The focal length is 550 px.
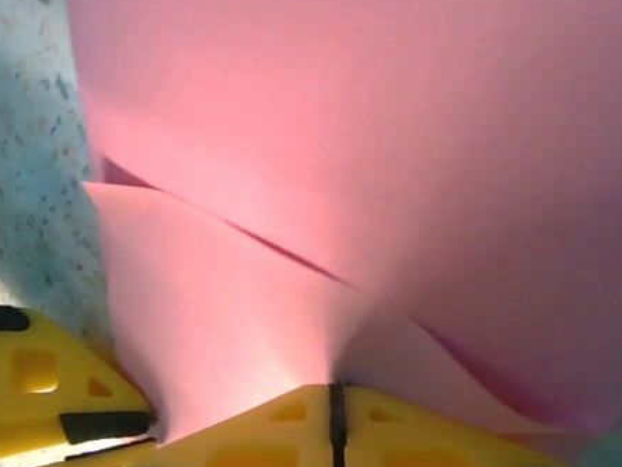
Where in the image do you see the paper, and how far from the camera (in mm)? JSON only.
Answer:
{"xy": [441, 77], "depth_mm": 61}

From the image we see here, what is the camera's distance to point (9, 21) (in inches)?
4.34

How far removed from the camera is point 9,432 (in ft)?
0.400

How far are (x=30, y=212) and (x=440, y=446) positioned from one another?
115 millimetres

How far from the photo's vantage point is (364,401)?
0.270 ft

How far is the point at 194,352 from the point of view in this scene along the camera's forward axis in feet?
0.386

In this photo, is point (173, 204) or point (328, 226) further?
point (173, 204)

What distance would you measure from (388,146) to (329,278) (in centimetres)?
2.5

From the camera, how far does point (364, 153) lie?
0.072 metres

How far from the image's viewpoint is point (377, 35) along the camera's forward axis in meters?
0.064

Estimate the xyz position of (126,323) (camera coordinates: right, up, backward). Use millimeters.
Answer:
(-43, -21, -130)

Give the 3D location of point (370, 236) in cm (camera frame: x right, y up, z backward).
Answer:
(0.8, 0.0, -7.7)

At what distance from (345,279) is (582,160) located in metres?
0.039

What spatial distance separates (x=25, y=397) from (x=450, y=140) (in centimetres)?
10.8

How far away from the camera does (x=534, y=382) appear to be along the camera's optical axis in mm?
70

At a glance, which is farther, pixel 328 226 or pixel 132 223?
pixel 132 223

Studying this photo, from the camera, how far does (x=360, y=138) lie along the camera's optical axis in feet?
0.233

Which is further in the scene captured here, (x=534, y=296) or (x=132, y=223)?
(x=132, y=223)
